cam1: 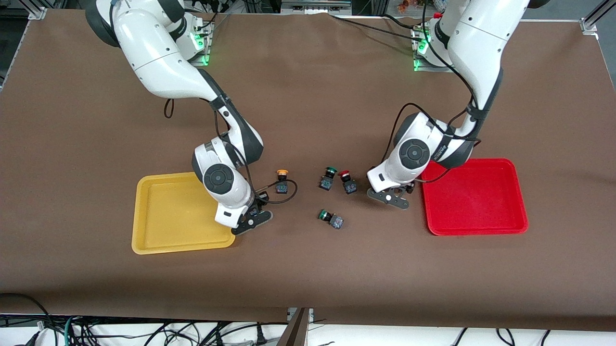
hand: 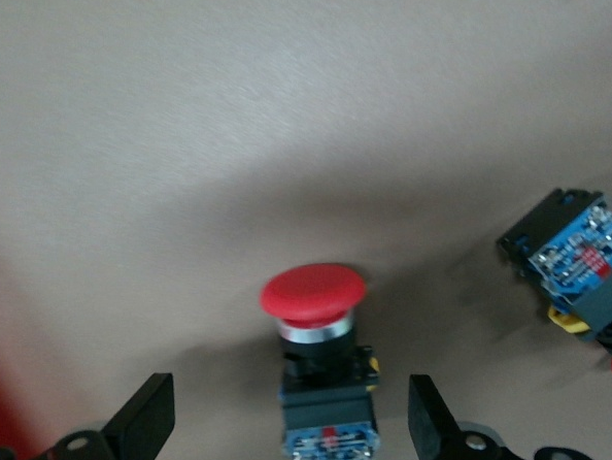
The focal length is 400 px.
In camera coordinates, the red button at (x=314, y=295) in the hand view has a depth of 14.6 cm.
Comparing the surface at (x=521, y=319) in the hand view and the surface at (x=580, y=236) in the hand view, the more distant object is the surface at (x=521, y=319) in the hand view.
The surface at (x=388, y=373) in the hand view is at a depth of 17.6 cm.
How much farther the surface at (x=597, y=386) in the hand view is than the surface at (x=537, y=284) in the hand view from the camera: 2.4 cm.
